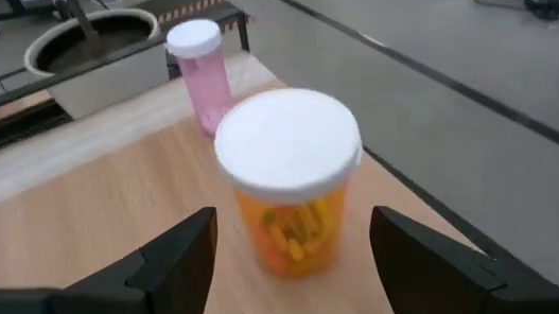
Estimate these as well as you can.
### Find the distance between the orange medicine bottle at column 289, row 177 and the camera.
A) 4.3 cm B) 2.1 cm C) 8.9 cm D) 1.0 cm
C

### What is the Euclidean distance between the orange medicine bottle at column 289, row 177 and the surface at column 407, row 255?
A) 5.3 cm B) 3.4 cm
B

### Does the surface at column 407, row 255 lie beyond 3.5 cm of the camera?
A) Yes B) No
A

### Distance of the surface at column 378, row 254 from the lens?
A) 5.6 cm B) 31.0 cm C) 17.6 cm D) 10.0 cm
D

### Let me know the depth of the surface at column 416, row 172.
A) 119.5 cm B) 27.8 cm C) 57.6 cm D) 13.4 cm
A

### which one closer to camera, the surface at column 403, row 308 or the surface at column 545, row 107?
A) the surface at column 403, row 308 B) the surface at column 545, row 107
A

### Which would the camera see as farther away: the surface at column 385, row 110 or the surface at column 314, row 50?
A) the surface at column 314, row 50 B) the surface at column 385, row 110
A

